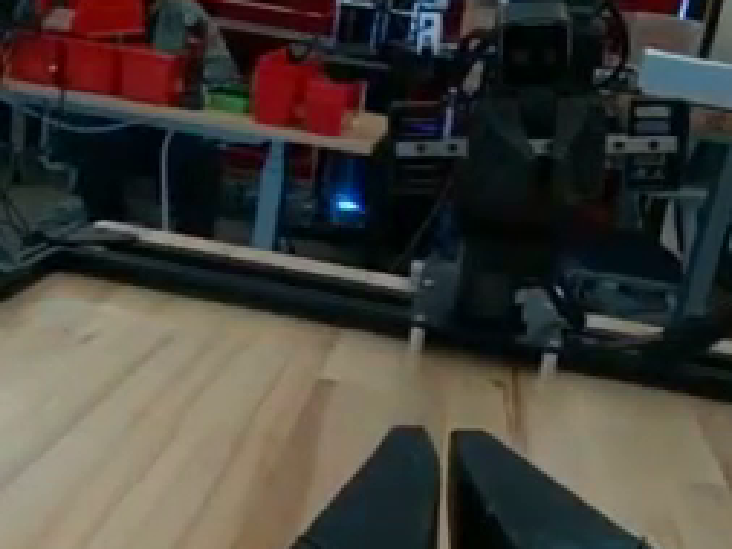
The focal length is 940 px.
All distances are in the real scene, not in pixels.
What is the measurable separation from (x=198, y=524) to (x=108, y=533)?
0.042 m

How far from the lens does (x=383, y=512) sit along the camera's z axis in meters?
0.080

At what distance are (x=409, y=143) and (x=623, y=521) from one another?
27.3cm

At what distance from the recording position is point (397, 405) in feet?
2.055

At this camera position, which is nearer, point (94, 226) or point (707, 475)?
point (707, 475)

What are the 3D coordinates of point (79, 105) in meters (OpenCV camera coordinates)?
(-0.739, -0.434, 2.443)

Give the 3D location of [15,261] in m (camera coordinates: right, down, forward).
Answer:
(-0.273, -0.009, 0.734)

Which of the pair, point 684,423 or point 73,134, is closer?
point 684,423

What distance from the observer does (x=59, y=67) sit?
2443 millimetres

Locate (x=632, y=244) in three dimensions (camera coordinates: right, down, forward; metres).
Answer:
(0.834, -0.092, 2.938)

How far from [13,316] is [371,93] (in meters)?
2.317

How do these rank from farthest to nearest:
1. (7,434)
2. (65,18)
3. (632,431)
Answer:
(65,18)
(632,431)
(7,434)

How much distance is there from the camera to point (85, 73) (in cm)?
244.2

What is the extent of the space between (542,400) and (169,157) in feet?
7.456

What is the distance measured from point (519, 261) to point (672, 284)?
203.8 centimetres

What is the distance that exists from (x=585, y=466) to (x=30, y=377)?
348 millimetres

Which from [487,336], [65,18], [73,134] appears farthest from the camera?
[73,134]

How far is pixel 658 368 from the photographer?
75.1 cm

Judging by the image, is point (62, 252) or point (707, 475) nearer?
point (707, 475)

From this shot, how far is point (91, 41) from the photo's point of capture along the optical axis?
2429mm

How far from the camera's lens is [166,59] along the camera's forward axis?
2413mm

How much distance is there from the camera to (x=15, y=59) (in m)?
2.474

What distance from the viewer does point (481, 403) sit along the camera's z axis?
651 mm
